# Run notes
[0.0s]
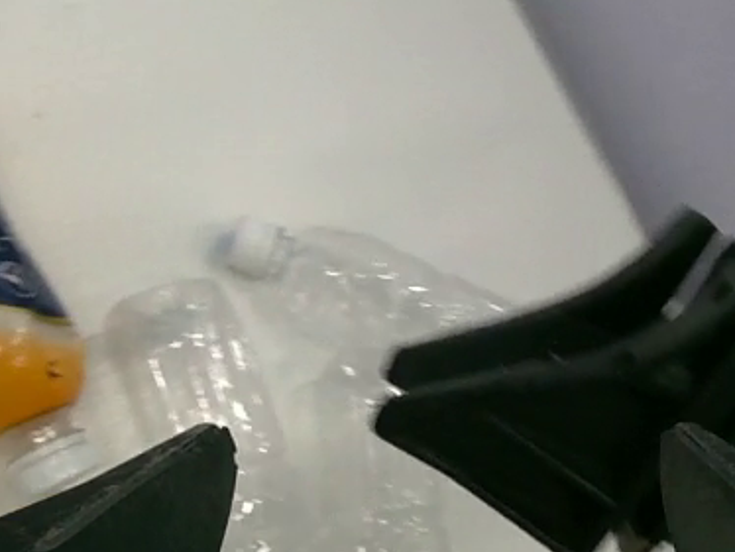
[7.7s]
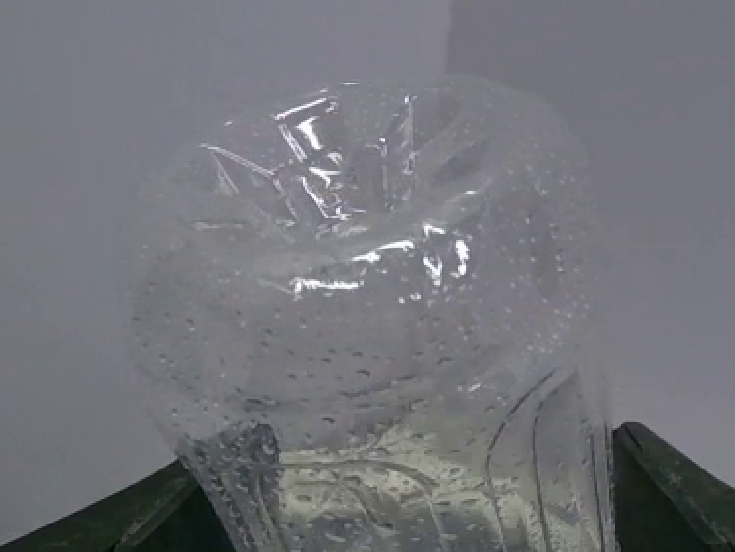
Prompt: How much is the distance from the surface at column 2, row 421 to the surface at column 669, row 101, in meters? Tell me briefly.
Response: About 0.38 meters apart.

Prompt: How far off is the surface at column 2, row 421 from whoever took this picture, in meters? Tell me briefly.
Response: Maybe 0.38 meters.

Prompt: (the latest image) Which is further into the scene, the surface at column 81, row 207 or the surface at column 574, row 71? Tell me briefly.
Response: Looks like the surface at column 574, row 71.

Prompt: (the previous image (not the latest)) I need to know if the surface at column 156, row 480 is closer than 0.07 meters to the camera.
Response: No

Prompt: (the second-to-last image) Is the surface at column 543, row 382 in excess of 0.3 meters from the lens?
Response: No

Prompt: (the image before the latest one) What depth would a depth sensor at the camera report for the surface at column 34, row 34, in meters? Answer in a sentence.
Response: The depth is 0.45 meters.

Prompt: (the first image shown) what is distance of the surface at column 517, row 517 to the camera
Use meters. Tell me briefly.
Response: 0.23 meters or so.

